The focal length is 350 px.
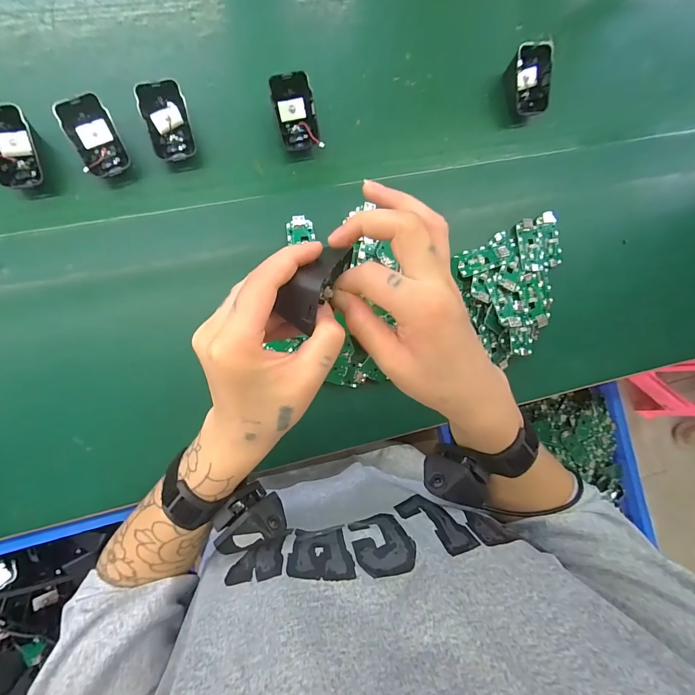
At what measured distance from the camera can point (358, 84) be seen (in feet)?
1.386

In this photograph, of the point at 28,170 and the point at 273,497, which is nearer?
the point at 273,497

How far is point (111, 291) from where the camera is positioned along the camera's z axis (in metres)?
0.344

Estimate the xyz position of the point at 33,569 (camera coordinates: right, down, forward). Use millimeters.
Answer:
(-424, 299, 440)

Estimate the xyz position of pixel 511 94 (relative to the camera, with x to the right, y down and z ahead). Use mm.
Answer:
(192, -300, 439)

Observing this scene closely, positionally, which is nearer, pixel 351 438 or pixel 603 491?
pixel 351 438

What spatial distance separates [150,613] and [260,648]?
102mm

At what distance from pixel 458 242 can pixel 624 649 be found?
37.5 centimetres

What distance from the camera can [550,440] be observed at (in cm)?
76.0

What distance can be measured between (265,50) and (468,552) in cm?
52.6

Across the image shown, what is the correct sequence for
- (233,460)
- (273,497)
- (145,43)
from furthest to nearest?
(145,43) > (273,497) > (233,460)

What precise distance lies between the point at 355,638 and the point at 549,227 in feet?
1.545

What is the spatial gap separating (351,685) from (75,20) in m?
0.618

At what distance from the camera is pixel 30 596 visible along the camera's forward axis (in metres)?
0.436

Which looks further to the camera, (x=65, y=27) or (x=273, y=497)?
(x=65, y=27)

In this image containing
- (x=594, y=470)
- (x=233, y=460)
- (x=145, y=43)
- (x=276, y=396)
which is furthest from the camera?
(x=594, y=470)

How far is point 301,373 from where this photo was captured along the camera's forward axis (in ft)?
0.669

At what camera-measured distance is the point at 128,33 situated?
1.218ft

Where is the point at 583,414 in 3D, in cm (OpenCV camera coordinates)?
(48.9, 14.3, 77.1)

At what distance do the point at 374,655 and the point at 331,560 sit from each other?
0.064 metres

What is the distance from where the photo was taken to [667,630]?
202 mm

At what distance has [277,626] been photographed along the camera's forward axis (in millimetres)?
192

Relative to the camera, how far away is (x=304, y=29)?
0.410 m
